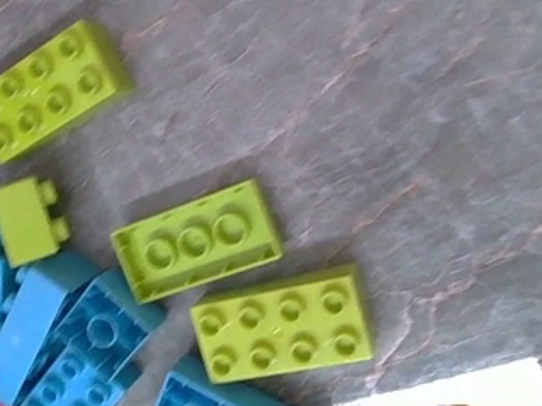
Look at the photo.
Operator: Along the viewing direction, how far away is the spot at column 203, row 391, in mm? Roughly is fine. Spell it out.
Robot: Two hundred fifty-eight millimetres
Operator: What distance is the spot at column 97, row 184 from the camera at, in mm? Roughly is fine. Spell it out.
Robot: Two hundred eighty millimetres
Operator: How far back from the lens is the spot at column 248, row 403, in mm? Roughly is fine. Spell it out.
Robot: Two hundred sixty-one millimetres
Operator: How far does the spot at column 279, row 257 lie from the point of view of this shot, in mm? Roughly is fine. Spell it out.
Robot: Two hundred fifty-four millimetres
